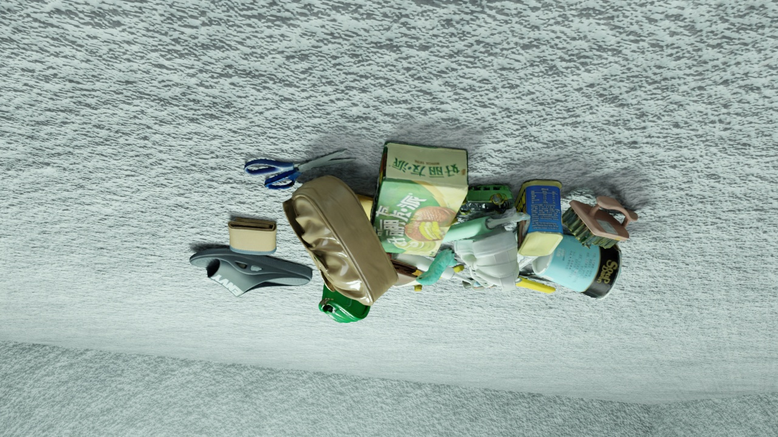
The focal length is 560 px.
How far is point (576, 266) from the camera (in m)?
0.91
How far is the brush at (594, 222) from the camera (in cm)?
83.5
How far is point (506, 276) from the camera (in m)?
1.18
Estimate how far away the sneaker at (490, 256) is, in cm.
89.1
